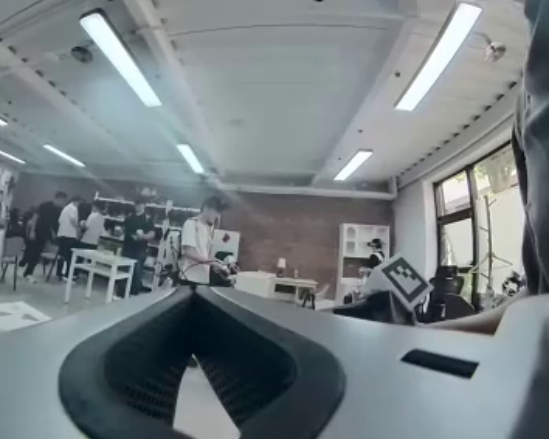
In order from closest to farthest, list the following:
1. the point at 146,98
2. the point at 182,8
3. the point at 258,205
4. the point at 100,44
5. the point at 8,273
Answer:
the point at 100,44 < the point at 182,8 < the point at 146,98 < the point at 8,273 < the point at 258,205

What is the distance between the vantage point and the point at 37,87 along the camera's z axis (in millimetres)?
1562

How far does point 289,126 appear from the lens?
3.216m

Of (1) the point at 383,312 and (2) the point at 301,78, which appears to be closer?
(1) the point at 383,312

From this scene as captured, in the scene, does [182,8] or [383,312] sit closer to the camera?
[383,312]

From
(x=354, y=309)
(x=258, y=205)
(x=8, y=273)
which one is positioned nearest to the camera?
(x=354, y=309)

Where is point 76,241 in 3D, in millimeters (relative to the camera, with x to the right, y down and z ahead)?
(-3373, 567, 3180)

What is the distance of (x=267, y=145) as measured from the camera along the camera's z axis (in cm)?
378.7

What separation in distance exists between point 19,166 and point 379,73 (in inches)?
268.42

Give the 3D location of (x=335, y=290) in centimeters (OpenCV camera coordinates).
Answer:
(121.3, 138.6, 482.5)

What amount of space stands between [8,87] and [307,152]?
5.045 metres

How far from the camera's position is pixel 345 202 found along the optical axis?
16.607 feet

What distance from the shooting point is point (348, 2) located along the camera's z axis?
134.5cm

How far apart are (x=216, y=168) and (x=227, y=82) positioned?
7.383 ft

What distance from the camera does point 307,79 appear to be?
2.251 meters

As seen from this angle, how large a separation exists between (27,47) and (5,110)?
7.675ft

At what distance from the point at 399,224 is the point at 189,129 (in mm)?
4421

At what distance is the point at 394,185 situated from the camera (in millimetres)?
4998

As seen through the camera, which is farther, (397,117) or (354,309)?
(397,117)

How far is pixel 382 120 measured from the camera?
3.019 metres

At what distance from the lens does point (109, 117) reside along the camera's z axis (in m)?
2.755

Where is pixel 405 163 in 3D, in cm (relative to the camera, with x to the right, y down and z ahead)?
(255.3, -94.9, 447.9)

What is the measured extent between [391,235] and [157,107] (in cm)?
501.2
